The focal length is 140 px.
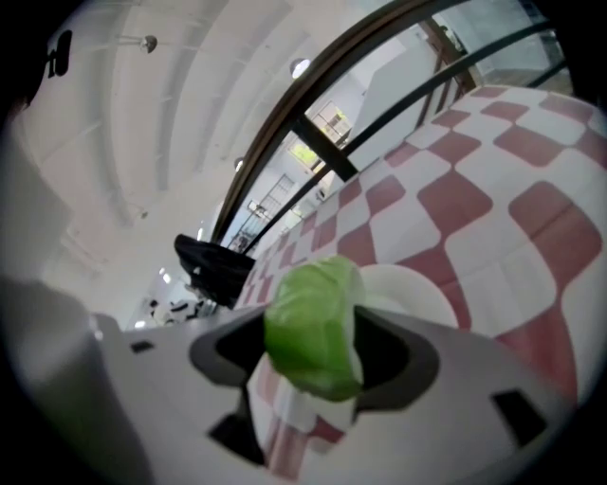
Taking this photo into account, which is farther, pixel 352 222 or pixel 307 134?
pixel 307 134

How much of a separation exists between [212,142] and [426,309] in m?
5.764

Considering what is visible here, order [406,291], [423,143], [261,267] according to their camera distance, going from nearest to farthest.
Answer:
[406,291], [423,143], [261,267]

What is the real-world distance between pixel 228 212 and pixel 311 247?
1.721ft

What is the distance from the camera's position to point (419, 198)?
0.145m

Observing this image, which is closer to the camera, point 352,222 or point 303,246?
point 352,222

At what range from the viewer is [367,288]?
5.28 inches

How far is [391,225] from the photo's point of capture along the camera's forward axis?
16.2 cm

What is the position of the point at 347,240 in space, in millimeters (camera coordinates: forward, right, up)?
(218, 66, -1)

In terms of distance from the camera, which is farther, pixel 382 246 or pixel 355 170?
pixel 355 170

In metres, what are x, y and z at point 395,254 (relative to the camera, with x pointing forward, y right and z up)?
(0.136, 0.096, -0.016)

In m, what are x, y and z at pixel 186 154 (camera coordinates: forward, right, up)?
(3.048, -3.466, 2.462)

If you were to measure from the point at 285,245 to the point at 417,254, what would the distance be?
36.6cm

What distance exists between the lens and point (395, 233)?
15.0cm

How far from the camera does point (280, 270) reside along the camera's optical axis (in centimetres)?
36.0

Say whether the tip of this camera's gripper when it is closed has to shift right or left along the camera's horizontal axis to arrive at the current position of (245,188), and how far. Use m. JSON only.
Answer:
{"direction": "left", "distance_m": 0.233}

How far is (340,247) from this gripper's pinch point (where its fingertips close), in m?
0.135

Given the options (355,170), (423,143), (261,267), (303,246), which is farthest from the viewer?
(261,267)

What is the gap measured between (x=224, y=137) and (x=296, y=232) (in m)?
5.686

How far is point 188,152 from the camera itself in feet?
9.960

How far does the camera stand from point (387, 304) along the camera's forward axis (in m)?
0.110

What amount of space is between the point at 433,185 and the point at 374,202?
9.5 centimetres

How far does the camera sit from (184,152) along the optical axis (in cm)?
292.8

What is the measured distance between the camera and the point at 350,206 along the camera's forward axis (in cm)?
26.8

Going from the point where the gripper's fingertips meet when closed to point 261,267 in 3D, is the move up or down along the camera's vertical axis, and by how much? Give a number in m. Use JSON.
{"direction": "down", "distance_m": 0.055}

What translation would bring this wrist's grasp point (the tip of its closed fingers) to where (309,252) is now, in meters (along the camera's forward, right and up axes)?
(0.187, 0.015, 0.026)

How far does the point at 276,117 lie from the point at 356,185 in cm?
29.3
